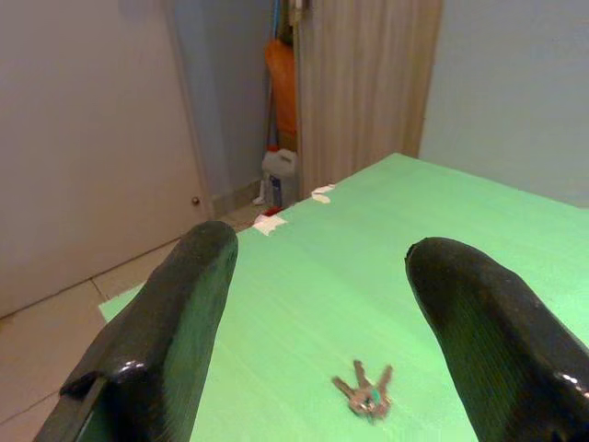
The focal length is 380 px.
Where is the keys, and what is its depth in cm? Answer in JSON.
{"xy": [365, 393], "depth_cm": 31.8}
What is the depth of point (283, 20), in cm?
108.0
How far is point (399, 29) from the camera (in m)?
0.79
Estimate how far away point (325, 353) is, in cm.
35.9
